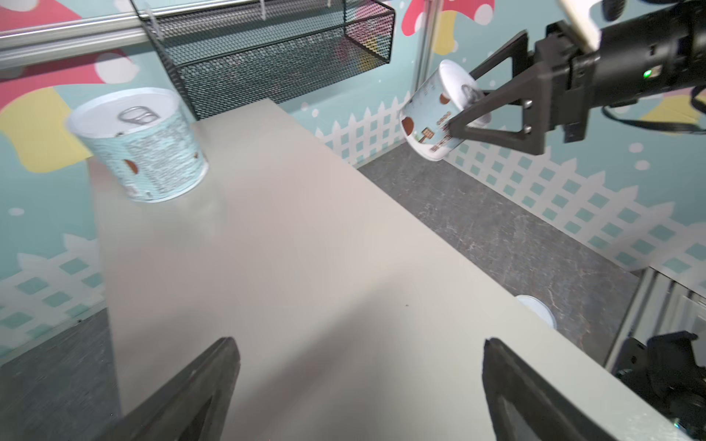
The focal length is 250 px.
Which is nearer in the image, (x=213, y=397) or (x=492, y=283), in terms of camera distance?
(x=213, y=397)

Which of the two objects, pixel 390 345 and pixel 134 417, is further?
pixel 390 345

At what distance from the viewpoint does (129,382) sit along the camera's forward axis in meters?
0.133

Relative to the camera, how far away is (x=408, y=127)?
0.875 ft

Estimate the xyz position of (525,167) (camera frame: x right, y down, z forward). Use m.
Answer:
(0.472, -0.118, 0.693)

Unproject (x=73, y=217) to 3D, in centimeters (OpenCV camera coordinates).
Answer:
(-50.8, 0.8, 43.9)

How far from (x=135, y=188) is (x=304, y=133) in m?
0.165

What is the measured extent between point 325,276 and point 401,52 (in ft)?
2.448

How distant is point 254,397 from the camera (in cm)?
12.9

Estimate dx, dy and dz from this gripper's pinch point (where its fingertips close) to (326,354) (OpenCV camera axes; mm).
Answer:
(-17, 26, 48)

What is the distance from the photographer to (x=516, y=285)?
54.8 cm

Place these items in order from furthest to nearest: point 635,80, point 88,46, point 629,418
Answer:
point 88,46 > point 635,80 > point 629,418

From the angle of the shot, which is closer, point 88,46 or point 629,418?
point 629,418

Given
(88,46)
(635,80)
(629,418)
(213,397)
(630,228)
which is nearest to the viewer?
(213,397)

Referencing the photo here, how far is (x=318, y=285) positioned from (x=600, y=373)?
16.9 centimetres

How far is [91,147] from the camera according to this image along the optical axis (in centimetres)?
18.0

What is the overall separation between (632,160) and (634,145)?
3.2 cm

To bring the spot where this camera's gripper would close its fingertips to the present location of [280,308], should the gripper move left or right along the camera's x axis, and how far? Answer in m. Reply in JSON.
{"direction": "left", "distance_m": 0.049}

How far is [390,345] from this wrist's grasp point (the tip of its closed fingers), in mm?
60

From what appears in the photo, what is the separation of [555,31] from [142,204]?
383 mm

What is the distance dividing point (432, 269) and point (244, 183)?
0.184m

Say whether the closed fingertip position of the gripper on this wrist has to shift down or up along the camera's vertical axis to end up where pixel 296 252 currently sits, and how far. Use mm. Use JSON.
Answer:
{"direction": "up", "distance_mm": 23}

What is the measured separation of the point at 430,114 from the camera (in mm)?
245

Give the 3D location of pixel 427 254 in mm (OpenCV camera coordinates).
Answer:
(53, 29, 186)

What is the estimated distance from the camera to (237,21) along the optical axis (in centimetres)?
41.4

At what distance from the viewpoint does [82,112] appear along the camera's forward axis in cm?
19.2

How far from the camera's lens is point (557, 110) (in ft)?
0.632
